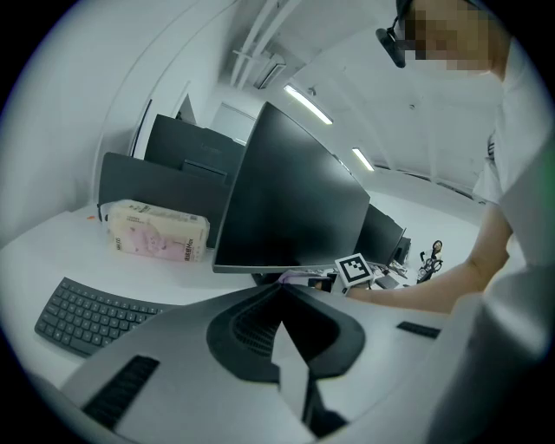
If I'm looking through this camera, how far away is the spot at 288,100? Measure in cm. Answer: Approximately 247.5 cm.
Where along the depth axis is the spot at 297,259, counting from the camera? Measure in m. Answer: 0.330 m from the camera.
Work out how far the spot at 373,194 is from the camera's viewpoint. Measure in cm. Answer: 427.6 cm.
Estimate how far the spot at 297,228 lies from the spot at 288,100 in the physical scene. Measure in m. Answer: I get 3.630 m.
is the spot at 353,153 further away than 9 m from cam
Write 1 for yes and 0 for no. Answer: 0
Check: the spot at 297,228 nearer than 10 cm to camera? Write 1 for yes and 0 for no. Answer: 0
